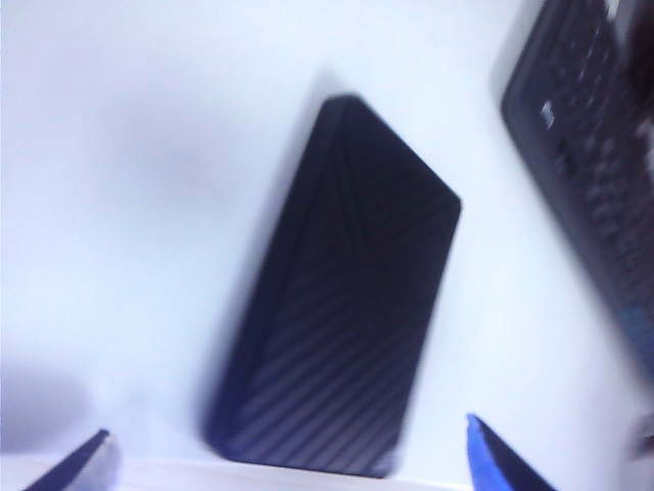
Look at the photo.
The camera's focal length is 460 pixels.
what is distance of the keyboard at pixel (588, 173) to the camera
About 284 millimetres from the camera.
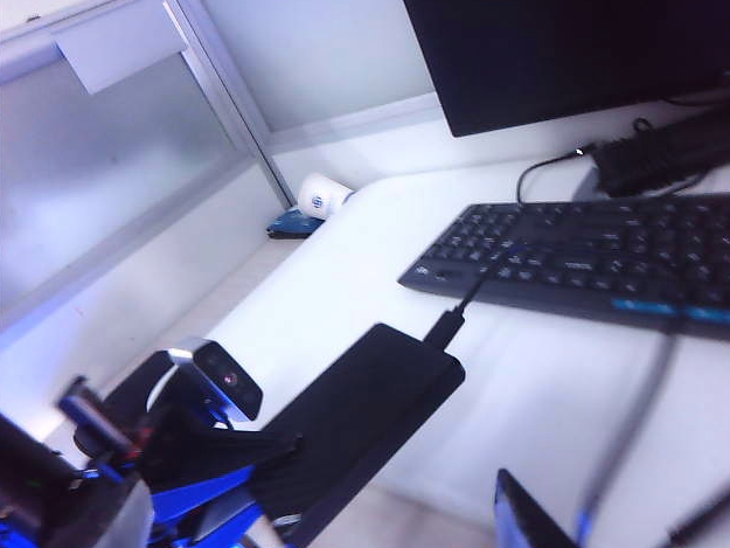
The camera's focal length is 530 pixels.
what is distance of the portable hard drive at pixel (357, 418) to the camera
About 277 millimetres from the camera.
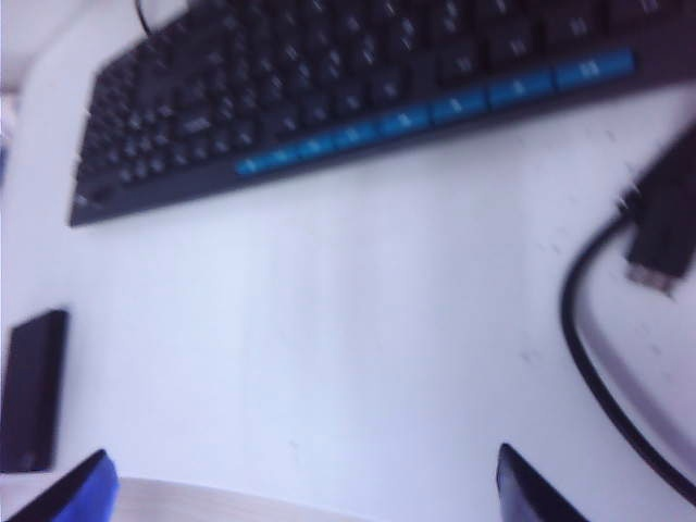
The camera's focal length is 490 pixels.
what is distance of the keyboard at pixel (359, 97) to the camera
About 208 millimetres from the camera.
